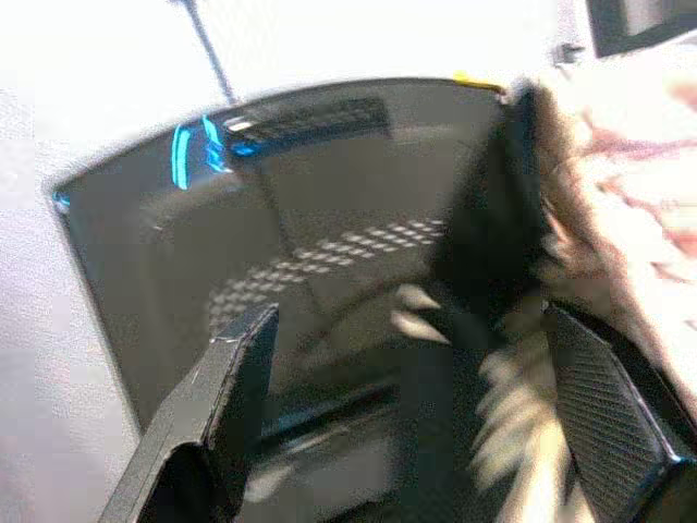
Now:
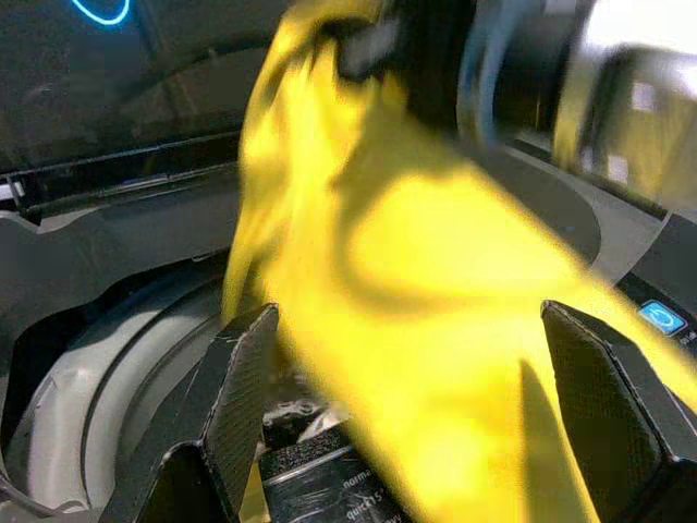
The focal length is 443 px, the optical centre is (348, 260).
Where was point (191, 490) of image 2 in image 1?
on the gripper
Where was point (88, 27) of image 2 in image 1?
hidden
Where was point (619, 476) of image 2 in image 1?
on the gripper
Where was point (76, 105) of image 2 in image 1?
hidden
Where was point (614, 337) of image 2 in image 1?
on the gripper
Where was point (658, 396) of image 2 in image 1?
on the gripper
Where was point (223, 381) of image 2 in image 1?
on the gripper
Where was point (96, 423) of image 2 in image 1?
out of view
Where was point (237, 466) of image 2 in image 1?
on the gripper
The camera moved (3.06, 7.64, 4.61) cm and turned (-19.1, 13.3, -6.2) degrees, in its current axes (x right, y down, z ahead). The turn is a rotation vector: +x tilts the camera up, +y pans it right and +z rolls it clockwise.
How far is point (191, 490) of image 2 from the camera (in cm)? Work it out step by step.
Same point in image 1: it moves with the camera, so can't triangulate
Estimated depth ≈ 6.7 cm
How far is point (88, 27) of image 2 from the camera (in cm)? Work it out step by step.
Same point in image 1: hidden, so can't triangulate
Estimated depth ≈ 31.4 cm
